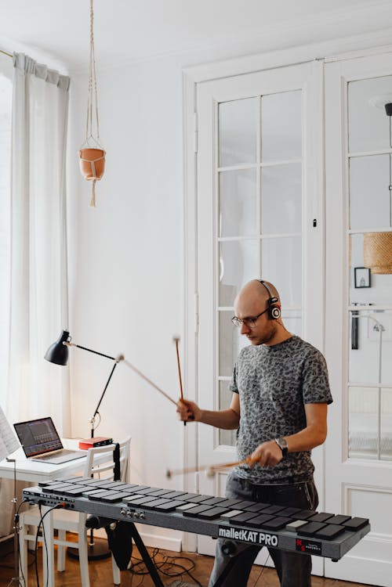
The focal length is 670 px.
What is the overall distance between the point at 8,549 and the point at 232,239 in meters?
2.22

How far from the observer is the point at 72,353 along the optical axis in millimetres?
4363

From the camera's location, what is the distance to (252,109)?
3.82m

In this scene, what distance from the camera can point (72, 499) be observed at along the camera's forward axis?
2.56 metres

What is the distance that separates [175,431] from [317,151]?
182cm

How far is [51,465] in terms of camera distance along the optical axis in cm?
337

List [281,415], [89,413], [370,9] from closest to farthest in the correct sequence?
[281,415], [370,9], [89,413]

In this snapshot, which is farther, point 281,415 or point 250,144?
point 250,144

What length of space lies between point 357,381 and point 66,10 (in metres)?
2.50

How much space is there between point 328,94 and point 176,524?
240 centimetres

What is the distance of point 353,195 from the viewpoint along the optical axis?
3.58 metres

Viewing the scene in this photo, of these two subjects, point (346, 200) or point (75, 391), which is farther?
point (75, 391)

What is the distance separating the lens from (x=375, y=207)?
3521 mm

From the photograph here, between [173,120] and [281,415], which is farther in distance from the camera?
[173,120]

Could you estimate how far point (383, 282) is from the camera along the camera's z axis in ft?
11.5

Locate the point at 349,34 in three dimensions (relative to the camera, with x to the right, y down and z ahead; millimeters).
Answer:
(816, -1383, 3559)

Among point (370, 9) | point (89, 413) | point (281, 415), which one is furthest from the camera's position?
point (89, 413)

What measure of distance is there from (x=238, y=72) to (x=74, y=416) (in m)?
2.36

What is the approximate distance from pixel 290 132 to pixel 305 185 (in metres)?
0.32

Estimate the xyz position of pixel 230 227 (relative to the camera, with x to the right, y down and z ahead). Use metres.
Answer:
(0.20, -0.39, 3.90)

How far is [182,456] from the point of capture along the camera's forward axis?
397 centimetres

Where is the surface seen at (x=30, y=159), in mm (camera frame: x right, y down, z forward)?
(-1003, -813, 4043)

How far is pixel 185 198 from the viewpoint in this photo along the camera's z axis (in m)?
3.97
